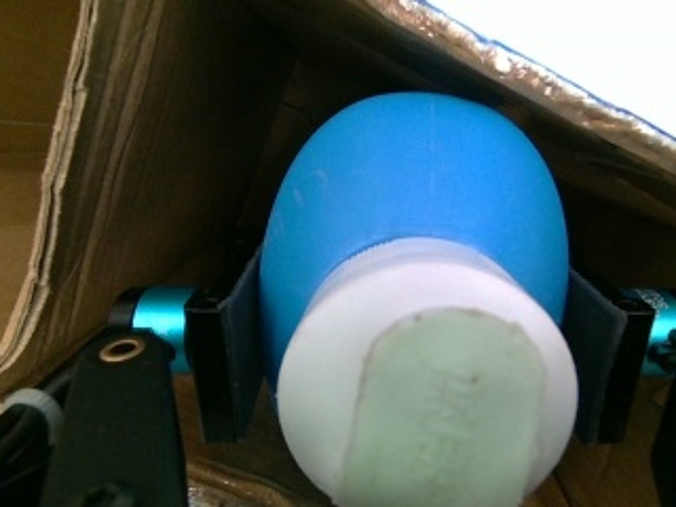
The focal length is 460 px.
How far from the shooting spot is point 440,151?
7.7 cm

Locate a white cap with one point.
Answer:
[417, 317]

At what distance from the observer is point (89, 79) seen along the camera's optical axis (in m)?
0.077

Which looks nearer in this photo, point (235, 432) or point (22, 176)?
point (235, 432)

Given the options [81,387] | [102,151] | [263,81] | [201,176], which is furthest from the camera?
[263,81]

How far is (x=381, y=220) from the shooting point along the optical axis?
0.242 ft

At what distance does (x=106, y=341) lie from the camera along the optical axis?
0.072 meters

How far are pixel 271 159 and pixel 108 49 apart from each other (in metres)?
0.156

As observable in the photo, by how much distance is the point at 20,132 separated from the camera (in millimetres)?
213

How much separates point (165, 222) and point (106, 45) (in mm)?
69

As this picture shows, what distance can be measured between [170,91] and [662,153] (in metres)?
0.101

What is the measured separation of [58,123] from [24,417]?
1.84 inches

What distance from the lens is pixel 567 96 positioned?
0.073m

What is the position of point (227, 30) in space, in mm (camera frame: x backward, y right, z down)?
(-128, -31, -62)

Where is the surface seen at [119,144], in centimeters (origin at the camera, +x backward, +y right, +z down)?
(-9.6, -4.5, -2.2)

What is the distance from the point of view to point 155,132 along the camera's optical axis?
0.109 m

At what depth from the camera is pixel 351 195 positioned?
7.7 cm

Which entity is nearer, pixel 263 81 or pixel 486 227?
pixel 486 227
